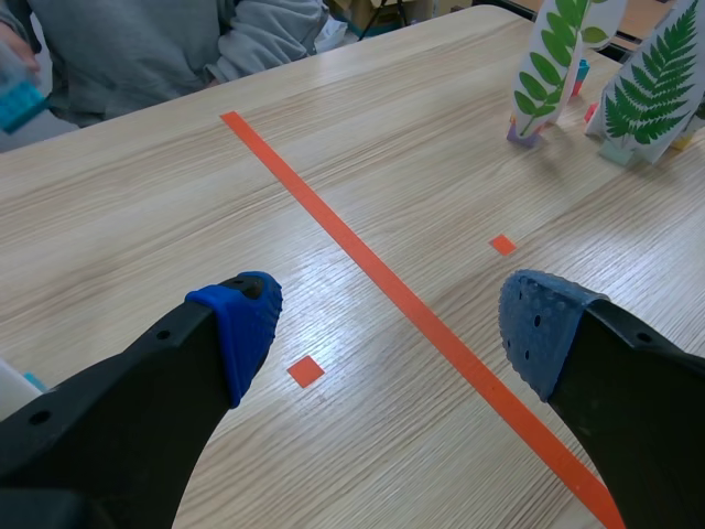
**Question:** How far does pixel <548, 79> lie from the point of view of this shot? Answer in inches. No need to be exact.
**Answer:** 17 in.

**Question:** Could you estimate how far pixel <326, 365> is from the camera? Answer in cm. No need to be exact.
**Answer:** 32 cm.

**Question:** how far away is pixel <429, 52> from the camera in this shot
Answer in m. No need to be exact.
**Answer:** 0.63 m.

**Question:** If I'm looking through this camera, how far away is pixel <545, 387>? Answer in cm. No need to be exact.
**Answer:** 11 cm.

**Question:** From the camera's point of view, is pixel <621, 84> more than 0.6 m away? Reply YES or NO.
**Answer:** NO.

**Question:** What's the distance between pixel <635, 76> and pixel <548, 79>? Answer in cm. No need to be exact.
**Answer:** 9 cm.

